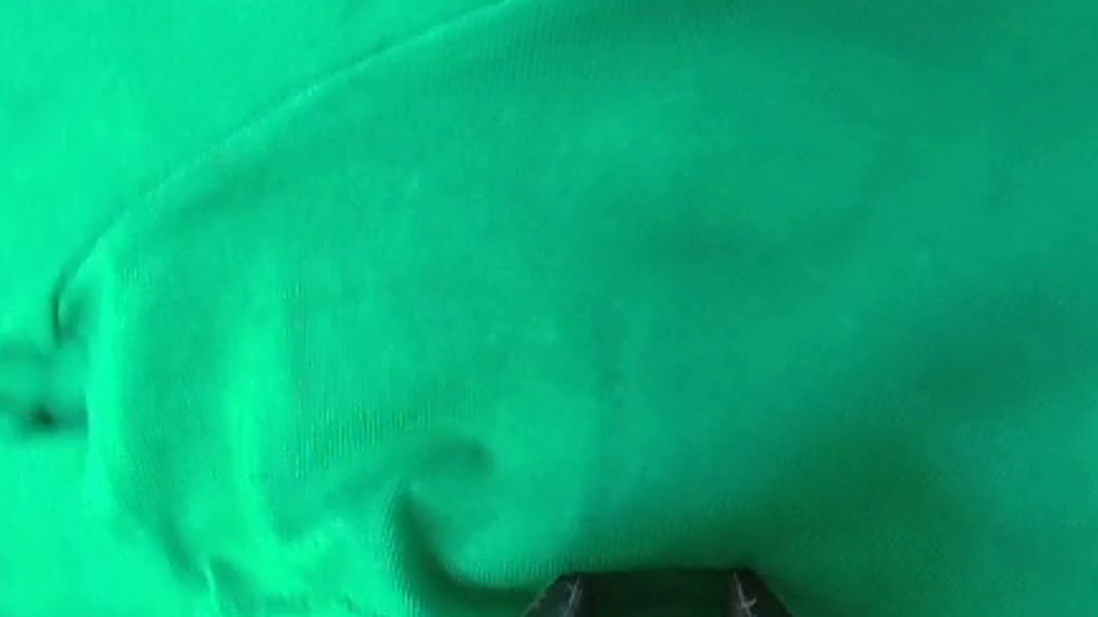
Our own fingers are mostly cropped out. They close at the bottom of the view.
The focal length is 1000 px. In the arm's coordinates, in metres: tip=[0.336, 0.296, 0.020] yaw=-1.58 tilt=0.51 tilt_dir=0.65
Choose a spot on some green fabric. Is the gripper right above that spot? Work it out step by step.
Green fabric: at (388, 236)
Where the gripper would land: (661, 581)
Error right in the picture ≈ -0.041 m
Error up in the picture ≈ 0.050 m
Picture right, in the arm's axes = (cos(yaw), sin(yaw)) = (cos(-1.58), sin(-1.58)) = (-0.009, -1.000)
Picture up, in the arm's axes = (-sin(yaw), cos(yaw)) = (1.000, -0.009)
Move = error right × picture right + error up × picture up = -0.041 × (-0.009, -1.000) + 0.050 × (1.000, -0.009) = (0.050, 0.041) m
Target = tip + move = (0.336, 0.296) + (0.050, 0.041) = (0.386, 0.337) m
Distance to move = √(0.050² + 0.041²) = 0.065 m
Lined up (within 0.02 m)? 0.065 ≥ 0.02, so no
